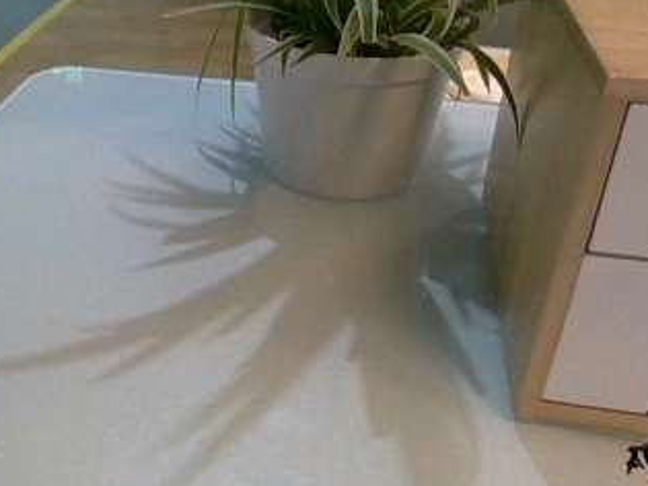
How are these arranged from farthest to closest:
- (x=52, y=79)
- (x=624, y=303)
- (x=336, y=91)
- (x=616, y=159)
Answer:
1. (x=52, y=79)
2. (x=336, y=91)
3. (x=624, y=303)
4. (x=616, y=159)

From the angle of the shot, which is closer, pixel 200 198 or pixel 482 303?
pixel 482 303

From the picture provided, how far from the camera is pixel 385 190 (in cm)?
69.4

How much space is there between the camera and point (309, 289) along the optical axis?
58.6cm

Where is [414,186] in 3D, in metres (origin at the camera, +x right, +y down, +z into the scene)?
(0.077, -0.050, 0.727)

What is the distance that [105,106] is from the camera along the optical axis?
0.813 metres

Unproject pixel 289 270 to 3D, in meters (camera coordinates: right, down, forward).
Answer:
(-0.027, 0.020, 0.604)

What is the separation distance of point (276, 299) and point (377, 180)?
0.526ft

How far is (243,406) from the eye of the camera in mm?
483

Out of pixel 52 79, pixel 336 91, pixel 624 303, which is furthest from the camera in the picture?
pixel 52 79

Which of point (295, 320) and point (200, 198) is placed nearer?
point (295, 320)

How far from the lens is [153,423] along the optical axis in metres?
0.464

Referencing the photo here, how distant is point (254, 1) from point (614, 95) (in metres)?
0.343

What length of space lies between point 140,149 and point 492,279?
0.337 meters

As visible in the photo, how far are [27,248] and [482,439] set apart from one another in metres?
0.350

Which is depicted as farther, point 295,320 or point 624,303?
point 295,320

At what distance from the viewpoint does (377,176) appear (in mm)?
678

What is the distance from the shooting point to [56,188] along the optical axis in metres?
0.674

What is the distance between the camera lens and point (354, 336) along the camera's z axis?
21.51 inches

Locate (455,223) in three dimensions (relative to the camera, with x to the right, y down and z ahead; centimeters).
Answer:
(10.5, -1.6, 68.0)

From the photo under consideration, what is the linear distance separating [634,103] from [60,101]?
1.972 feet

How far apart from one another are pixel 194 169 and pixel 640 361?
0.405 m

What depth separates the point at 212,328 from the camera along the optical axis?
21.30 inches
